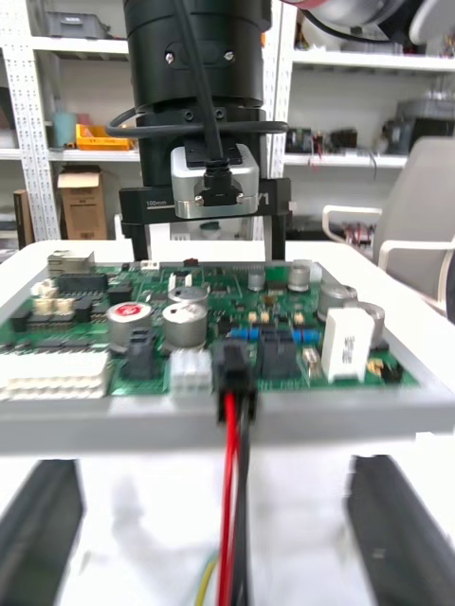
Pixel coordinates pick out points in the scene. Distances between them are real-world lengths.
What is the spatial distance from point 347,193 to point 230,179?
2876 mm

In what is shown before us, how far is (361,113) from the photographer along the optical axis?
8.684 feet

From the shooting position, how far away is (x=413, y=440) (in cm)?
13.1

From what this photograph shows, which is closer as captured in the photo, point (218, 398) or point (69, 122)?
point (218, 398)

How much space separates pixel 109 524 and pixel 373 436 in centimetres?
10.1

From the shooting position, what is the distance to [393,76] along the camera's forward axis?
2.559m

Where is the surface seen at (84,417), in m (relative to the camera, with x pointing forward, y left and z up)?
(0.117, 0.044, -0.037)

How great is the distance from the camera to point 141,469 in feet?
0.420

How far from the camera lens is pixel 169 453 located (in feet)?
0.412

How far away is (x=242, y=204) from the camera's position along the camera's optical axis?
0.178 m

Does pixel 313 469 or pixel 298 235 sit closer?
pixel 313 469

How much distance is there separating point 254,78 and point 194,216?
0.123 metres

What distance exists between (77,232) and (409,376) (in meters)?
2.548

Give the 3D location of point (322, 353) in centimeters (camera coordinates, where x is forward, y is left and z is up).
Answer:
(14.3, -3.8, -2.0)

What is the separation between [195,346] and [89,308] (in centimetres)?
6.4

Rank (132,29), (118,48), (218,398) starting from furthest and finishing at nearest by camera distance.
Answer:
(118,48) → (132,29) → (218,398)

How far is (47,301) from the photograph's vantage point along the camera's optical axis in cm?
18.2

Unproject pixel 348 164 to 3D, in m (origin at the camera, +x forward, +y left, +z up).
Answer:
(2.475, -0.829, 0.920)

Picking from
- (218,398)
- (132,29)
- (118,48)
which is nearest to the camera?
(218,398)

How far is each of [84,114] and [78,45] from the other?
483mm

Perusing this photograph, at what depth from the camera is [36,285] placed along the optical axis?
203mm

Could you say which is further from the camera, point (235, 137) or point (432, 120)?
point (432, 120)

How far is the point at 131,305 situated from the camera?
15.7 centimetres
